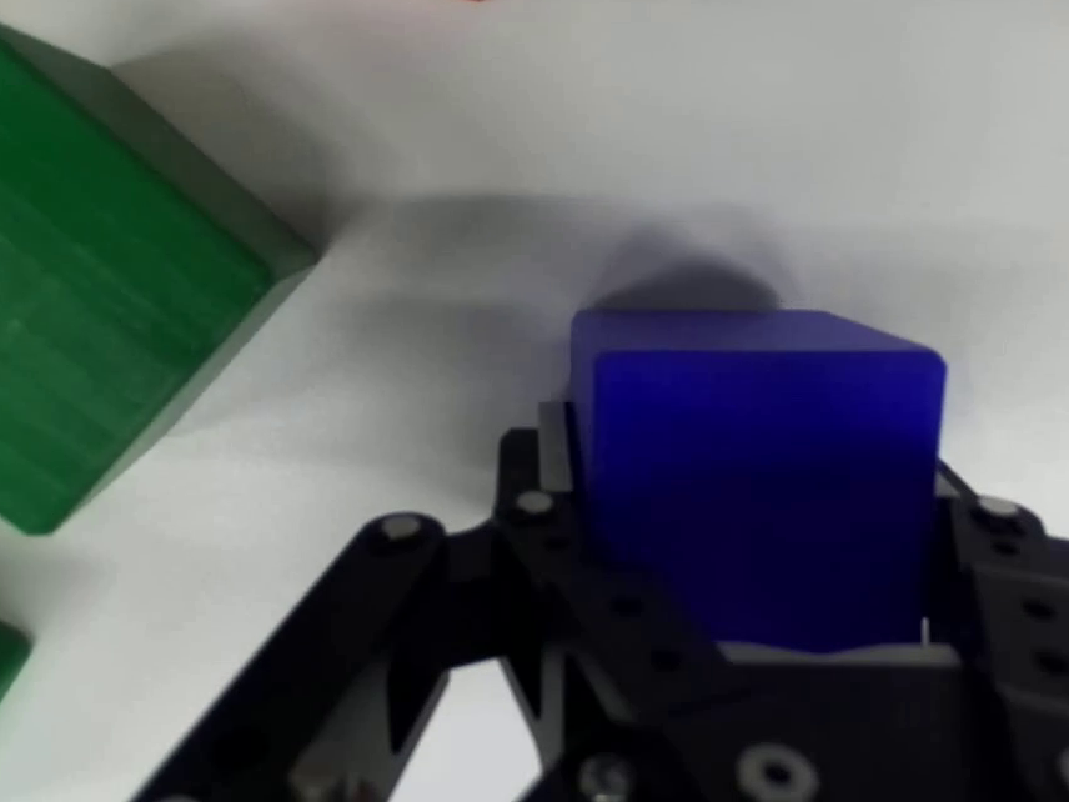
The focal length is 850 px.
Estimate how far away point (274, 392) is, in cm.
16.4
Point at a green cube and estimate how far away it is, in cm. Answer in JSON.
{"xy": [20, 260], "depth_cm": 10.8}
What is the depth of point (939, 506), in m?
0.130
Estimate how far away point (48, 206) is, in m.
0.107
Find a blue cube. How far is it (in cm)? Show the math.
Pixel: (753, 412)
Edges: (583, 481), (933, 481)
Apparent size = 933 - 583 = 350 px
Real size ≈ 5.1 cm
Depth = focal length · real size / apparent size = 850 · 5.1 / 350 = 12.4 cm
